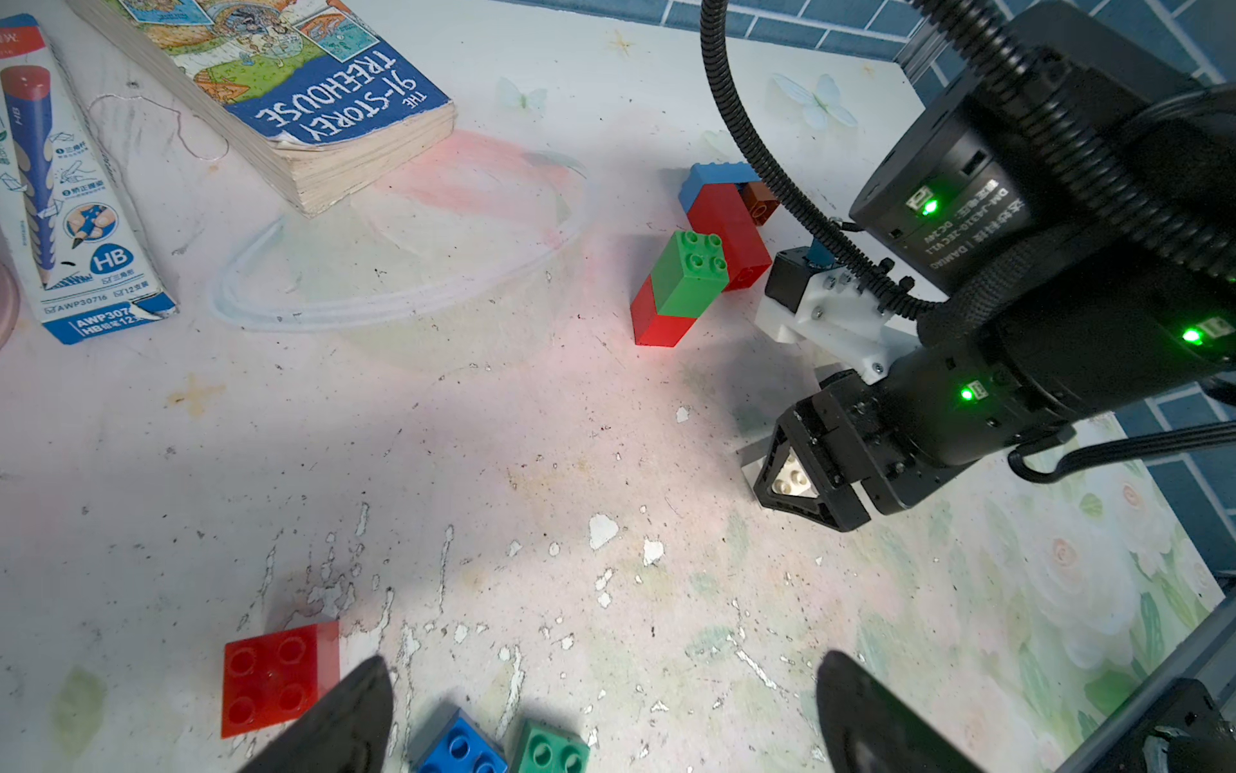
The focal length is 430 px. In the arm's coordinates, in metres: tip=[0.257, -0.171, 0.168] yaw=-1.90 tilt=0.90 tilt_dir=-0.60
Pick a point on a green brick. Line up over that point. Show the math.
Green brick: pixel (548, 748)
Going straight down, the gripper lands at: (509, 627)
Error right in the image ≈ 0.020 m
Error up in the image ≈ -0.048 m
Image right, in the arm's axes = (cos(yaw), sin(yaw)) = (cos(-1.90), sin(-1.90)) = (-0.323, -0.946)
Image up, in the arm's axes = (-sin(yaw), cos(yaw)) = (0.946, -0.323)
Move = error right × image right + error up × image up = 0.020 × (-0.323, -0.946) + (-0.048) × (0.946, -0.323) = (-0.052, -0.003) m
Goal = tip + move = (0.257, -0.171) + (-0.052, -0.003) = (0.205, -0.174) m
Distance to move = √((-0.052)² + (-0.003)²) = 0.052 m
Already lined up (within 0.02 m)? 0.052 ≥ 0.02, so no
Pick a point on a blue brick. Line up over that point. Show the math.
Blue brick: pixel (459, 746)
Going straight down, the gripper lands at: (509, 627)
Error right in the image ≈ -0.021 m
Error up in the image ≈ -0.045 m
Image right, in the arm's axes = (cos(yaw), sin(yaw)) = (cos(-1.90), sin(-1.90)) = (-0.323, -0.946)
Image up, in the arm's axes = (-sin(yaw), cos(yaw)) = (0.946, -0.323)
Move = error right × image right + error up × image up = -0.021 × (-0.323, -0.946) + (-0.045) × (0.946, -0.323) = (-0.036, 0.034) m
Goal = tip + move = (0.257, -0.171) + (-0.036, 0.034) = (0.221, -0.137) m
Distance to move = √((-0.036)² + 0.034²) = 0.050 m
Already lined up (within 0.02 m)? 0.050 ≥ 0.02, so no
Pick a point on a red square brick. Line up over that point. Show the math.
Red square brick: pixel (274, 676)
Going straight down, the gripper lands at: (509, 627)
Error right in the image ≈ -0.096 m
Error up in the image ≈ -0.013 m
Image right, in the arm's axes = (cos(yaw), sin(yaw)) = (cos(-1.90), sin(-1.90)) = (-0.323, -0.946)
Image up, in the arm's axes = (-sin(yaw), cos(yaw)) = (0.946, -0.323)
Move = error right × image right + error up × image up = -0.096 × (-0.323, -0.946) + (-0.013) × (0.946, -0.323) = (0.019, 0.095) m
Goal = tip + move = (0.257, -0.171) + (0.019, 0.095) = (0.276, -0.076) m
Distance to move = √(0.019² + 0.095²) = 0.097 m
Already lined up (within 0.02 m)? 0.097 ≥ 0.02, so no
